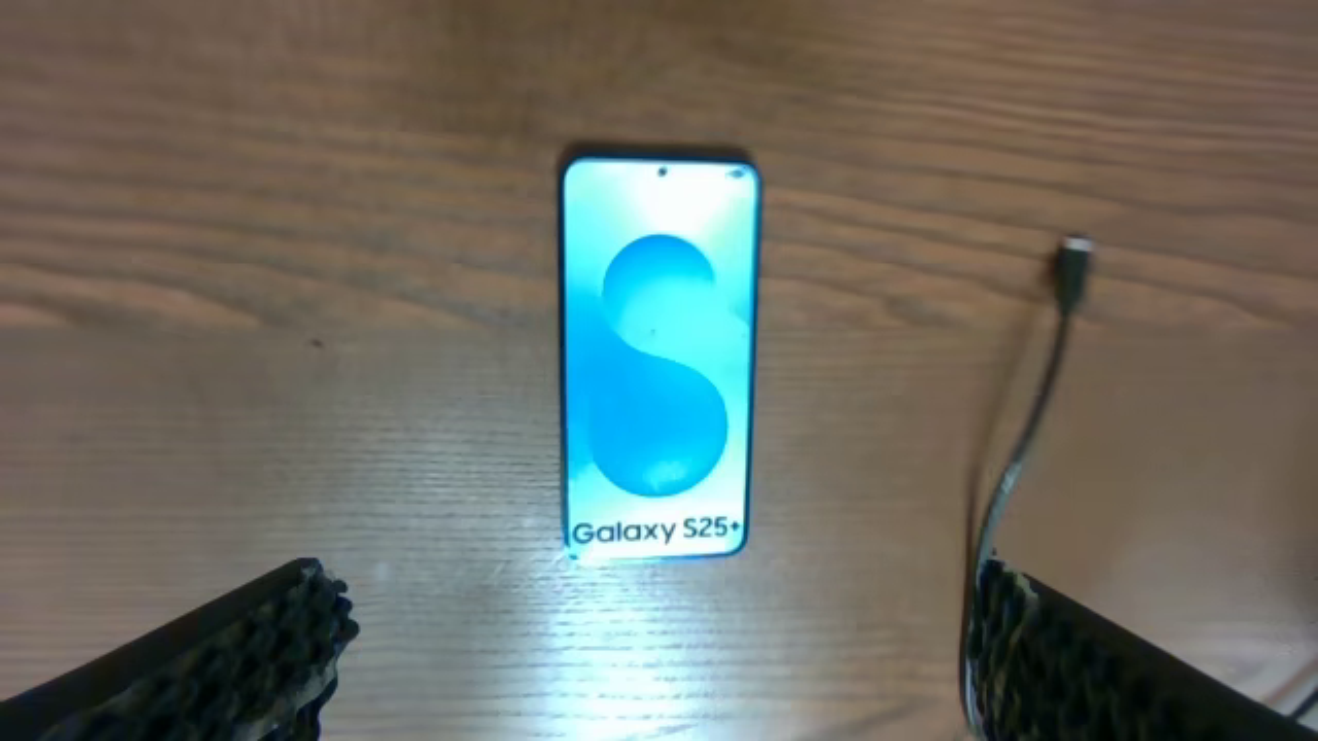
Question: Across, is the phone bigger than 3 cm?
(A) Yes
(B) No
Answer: A

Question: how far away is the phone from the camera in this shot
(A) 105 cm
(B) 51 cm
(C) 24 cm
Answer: C

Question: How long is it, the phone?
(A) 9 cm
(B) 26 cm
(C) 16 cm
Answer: C

